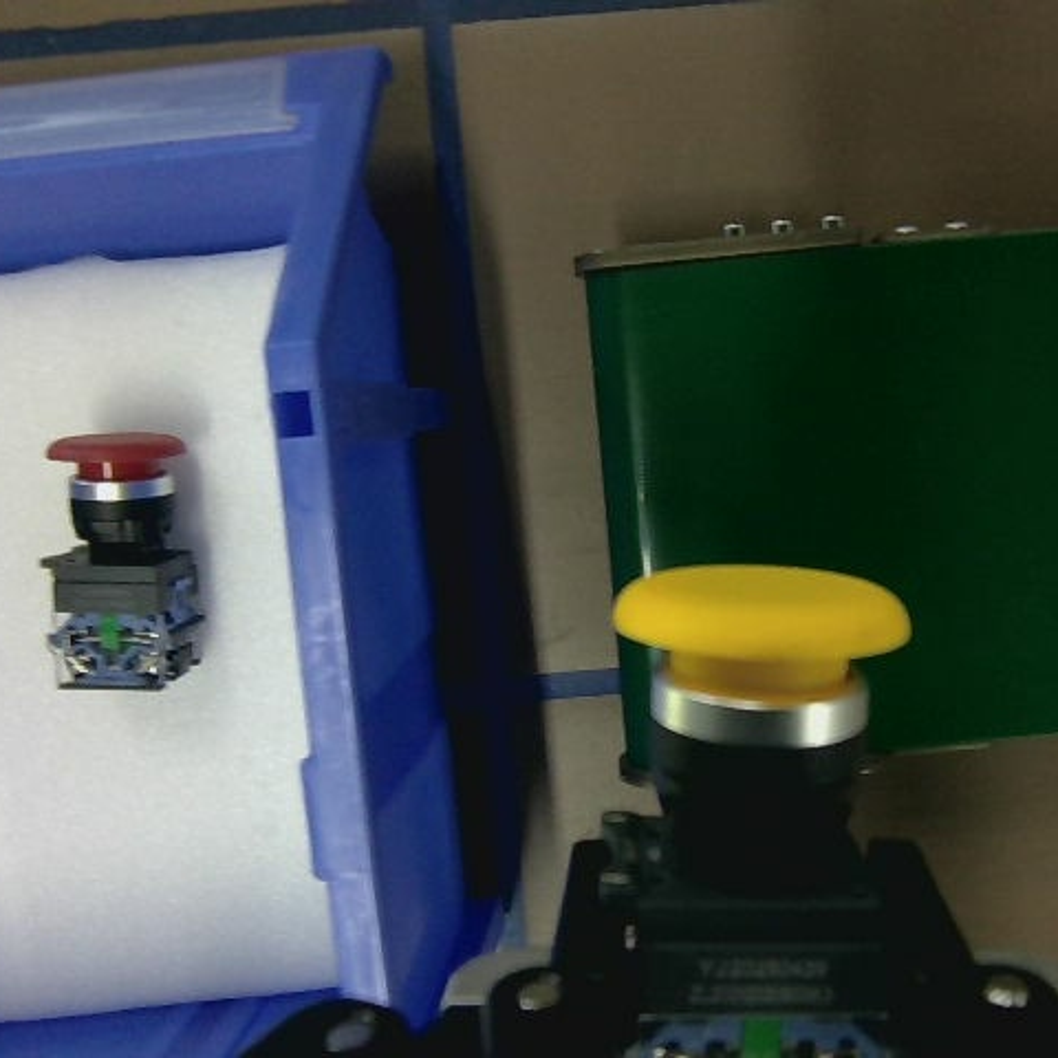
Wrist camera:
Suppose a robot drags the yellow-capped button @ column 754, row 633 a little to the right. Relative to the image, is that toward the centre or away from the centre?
away from the centre
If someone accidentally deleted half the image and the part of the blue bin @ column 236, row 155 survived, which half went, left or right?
right
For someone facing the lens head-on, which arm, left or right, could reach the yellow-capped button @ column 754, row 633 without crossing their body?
left
